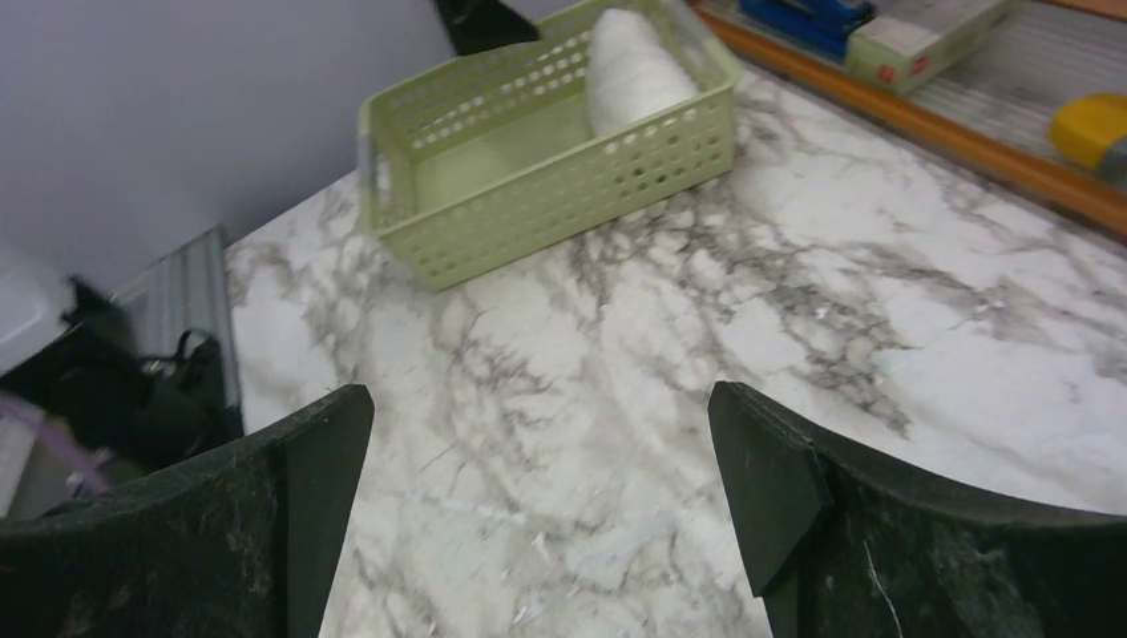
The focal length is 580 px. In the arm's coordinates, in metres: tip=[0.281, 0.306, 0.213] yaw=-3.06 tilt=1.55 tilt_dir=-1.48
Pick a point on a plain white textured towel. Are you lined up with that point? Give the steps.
Plain white textured towel: pixel (639, 83)
Where the gripper would land if lowered straight down: (664, 586)
Error right in the image: about 0.033 m, after correcting for the viewing angle (in raw pixels, the point is left of the landing spot)
Error up in the image: about 0.344 m
Image right, in the arm's axes = (cos(yaw), sin(yaw)) = (cos(-3.06), sin(-3.06)) = (-0.997, -0.082)
Image up, in the arm's axes = (-sin(yaw), cos(yaw)) = (0.082, -0.997)
Move = error right * image right + error up * image up = 0.033 * (-0.997, -0.082) + 0.344 * (0.082, -0.997) = (-0.005, -0.346) m
New position = tip + move = (0.281, 0.306) + (-0.005, -0.346) = (0.276, -0.040) m
Length of the move = sqrt((-0.005)^2 + (-0.346)^2) = 0.346 m
Lined up (within 0.02 m)? 0.346 >= 0.02, so no
